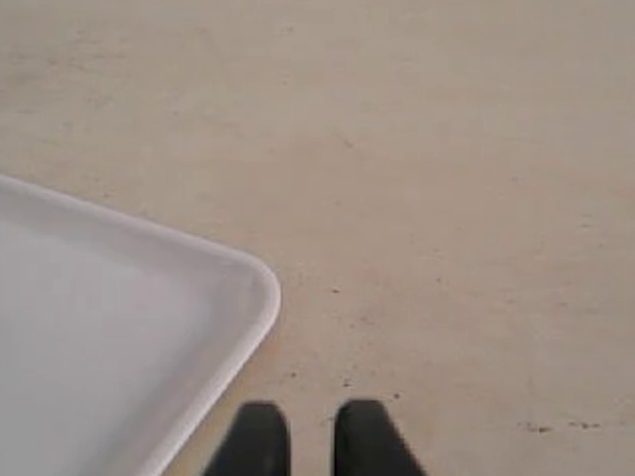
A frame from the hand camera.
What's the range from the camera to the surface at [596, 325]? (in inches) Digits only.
15.2
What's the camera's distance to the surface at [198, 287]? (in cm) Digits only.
40.5
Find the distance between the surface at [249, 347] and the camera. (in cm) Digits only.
36.9
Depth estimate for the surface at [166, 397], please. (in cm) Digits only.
35.8
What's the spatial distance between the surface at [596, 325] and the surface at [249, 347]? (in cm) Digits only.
13.5
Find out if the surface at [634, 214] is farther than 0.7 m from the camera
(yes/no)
No
